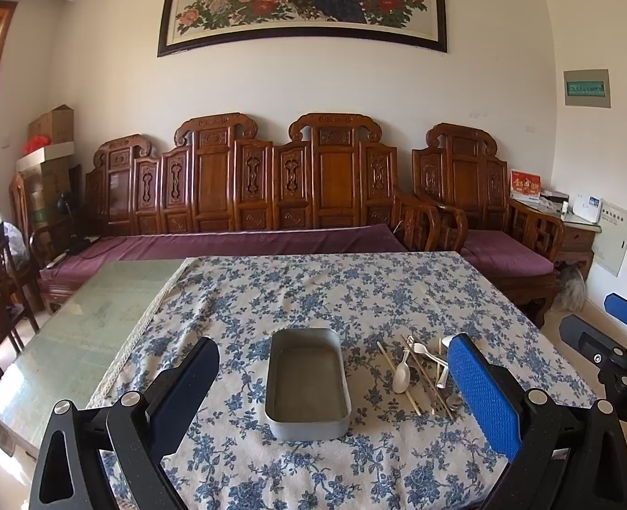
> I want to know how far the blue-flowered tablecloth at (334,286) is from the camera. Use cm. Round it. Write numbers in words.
Seventy-six centimetres
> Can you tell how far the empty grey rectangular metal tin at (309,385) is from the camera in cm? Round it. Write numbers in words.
Forty-five centimetres
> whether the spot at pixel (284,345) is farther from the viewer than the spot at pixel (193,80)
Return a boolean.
False
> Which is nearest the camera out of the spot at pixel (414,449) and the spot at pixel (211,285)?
The spot at pixel (414,449)
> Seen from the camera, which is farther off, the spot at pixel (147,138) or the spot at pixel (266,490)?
The spot at pixel (147,138)
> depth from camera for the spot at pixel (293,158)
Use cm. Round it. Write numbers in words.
One hundred fifty-one centimetres
